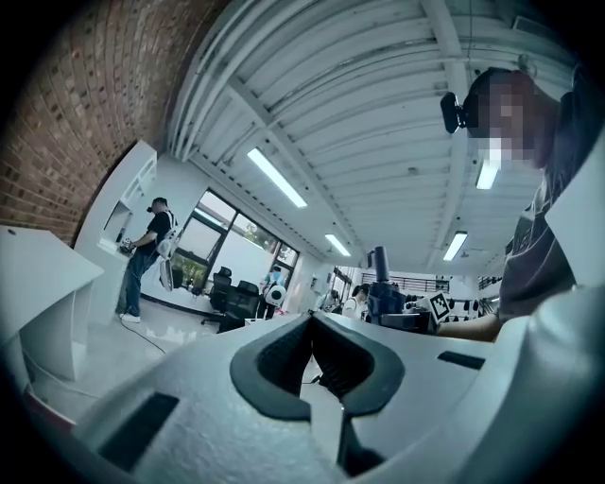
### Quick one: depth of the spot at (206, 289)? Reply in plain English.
The spot at (206, 289) has a depth from the camera of 2.77m.

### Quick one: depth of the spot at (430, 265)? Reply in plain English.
The spot at (430, 265) has a depth from the camera of 3.45m.

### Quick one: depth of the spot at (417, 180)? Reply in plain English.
The spot at (417, 180) has a depth from the camera of 1.63m.

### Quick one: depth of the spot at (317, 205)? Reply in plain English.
The spot at (317, 205) has a depth from the camera of 2.95m.

